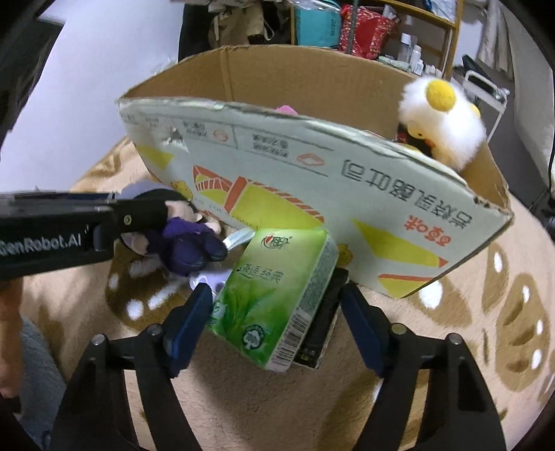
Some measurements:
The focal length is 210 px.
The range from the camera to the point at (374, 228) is 91mm.
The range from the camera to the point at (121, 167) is 259mm.
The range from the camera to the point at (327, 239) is 115mm.
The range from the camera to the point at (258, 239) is 130mm.
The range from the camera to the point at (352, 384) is 110mm.
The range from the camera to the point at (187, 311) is 84mm.
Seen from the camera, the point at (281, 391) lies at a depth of 111mm.
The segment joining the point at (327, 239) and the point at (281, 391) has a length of 103mm.
